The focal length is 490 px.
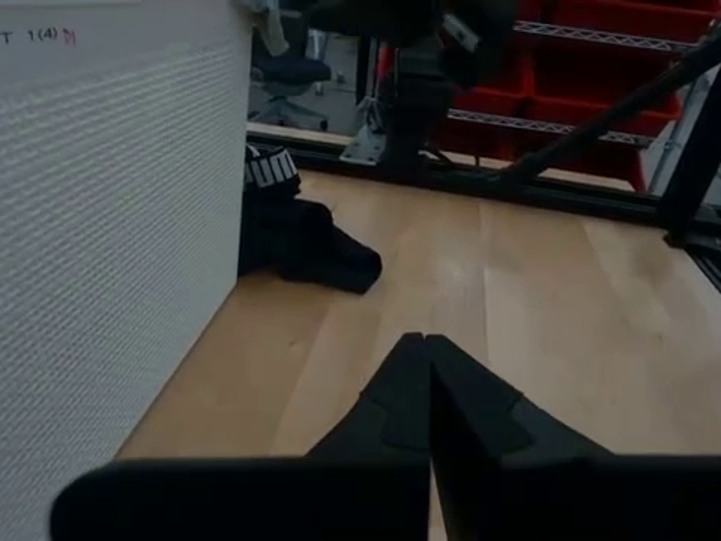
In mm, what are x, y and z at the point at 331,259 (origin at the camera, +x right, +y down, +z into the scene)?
(-26, -10, 447)

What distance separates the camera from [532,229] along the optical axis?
59.9cm

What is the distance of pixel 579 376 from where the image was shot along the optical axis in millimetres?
366

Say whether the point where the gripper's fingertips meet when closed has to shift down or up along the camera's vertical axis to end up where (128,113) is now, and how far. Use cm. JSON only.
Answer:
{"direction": "up", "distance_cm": 8.3}

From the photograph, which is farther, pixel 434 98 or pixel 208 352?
pixel 434 98

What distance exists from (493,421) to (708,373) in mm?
421

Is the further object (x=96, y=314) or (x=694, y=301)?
(x=694, y=301)

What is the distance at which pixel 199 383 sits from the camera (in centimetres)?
32.3

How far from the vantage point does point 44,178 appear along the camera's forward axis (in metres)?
0.163

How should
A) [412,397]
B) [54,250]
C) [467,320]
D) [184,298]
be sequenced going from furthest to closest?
1. [467,320]
2. [184,298]
3. [54,250]
4. [412,397]

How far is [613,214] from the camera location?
0.643 meters

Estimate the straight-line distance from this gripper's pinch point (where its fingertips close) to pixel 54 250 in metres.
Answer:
0.142

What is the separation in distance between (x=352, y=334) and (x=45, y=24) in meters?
0.282

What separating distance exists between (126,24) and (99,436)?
180 mm

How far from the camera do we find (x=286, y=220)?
43.1 centimetres

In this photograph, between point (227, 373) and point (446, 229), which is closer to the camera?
point (227, 373)

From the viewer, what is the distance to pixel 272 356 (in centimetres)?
35.4

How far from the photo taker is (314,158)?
0.666 metres

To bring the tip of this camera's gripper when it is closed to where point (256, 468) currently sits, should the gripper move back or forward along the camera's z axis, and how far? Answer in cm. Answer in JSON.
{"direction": "back", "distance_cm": 7.3}

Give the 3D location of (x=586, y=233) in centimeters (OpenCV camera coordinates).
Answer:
(28.7, -4.7, 60.3)

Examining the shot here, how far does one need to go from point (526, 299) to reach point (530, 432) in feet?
1.358

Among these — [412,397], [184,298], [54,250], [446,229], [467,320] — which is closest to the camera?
[412,397]

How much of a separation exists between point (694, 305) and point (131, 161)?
518 millimetres

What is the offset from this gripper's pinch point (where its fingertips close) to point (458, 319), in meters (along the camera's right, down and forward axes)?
(0.070, 0.021, 0.308)

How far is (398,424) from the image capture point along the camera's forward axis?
66mm

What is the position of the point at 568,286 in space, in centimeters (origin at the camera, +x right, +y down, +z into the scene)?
(21.2, 1.6, 48.5)

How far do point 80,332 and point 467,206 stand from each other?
1.712 feet
